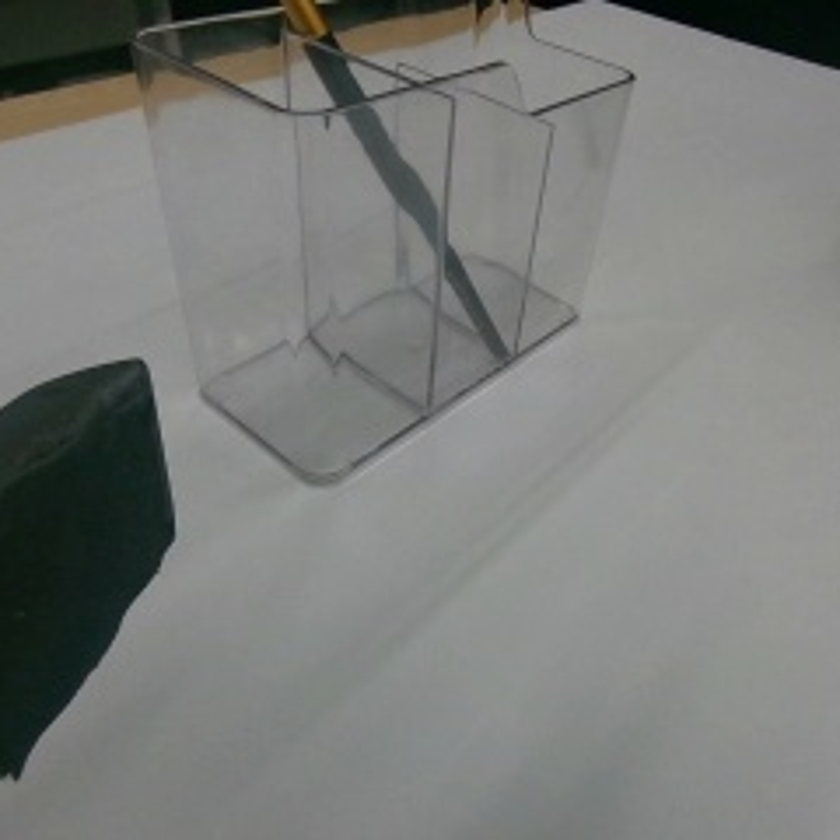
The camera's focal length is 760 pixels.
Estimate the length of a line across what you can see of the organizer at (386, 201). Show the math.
True size ≈ 13.0 cm
Edges: (175, 266), (603, 190)
Apparent size = √((603 − 175)² + (266 − 190)²) = 435 px
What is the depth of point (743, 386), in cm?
26.2
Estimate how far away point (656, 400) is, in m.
0.251
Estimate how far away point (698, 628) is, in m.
0.186
